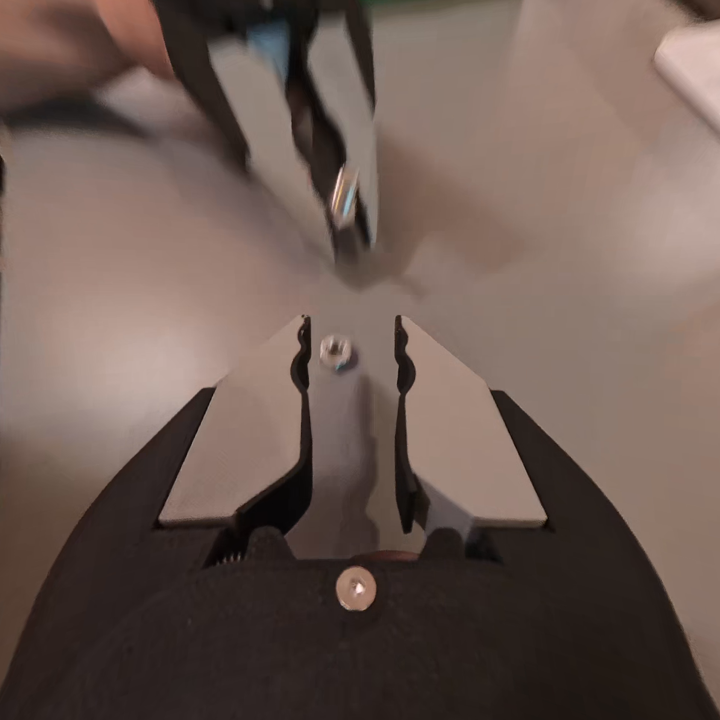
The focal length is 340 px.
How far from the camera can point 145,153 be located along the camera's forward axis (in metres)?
0.244

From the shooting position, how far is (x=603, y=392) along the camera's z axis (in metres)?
0.187

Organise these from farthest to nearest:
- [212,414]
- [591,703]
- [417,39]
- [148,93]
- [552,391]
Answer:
[417,39]
[148,93]
[552,391]
[212,414]
[591,703]

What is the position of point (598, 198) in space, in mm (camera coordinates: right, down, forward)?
(161, -109, 233)

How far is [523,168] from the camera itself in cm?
24.2

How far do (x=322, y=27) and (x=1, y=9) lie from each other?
0.679 ft

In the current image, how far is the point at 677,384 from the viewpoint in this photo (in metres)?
0.189

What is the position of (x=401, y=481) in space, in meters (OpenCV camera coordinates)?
(0.009, 0.027, 0.078)

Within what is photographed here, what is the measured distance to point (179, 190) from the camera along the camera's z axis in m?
0.232

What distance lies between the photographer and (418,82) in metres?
0.274

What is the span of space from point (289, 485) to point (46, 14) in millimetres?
318

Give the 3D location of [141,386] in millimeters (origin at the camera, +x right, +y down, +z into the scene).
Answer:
(-119, 14, 185)

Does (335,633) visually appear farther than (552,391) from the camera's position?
No

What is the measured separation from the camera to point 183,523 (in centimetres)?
6.2

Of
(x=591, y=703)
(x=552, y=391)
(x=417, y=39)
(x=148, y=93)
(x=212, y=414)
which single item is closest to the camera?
(x=591, y=703)

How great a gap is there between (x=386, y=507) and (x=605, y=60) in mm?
392

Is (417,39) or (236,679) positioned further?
(417,39)

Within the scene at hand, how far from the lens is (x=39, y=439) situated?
0.174m

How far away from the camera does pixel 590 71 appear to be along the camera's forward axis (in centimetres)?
28.0

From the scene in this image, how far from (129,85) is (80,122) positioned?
0.051m

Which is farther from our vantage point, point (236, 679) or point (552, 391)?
point (552, 391)

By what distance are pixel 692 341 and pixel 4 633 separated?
0.366 m
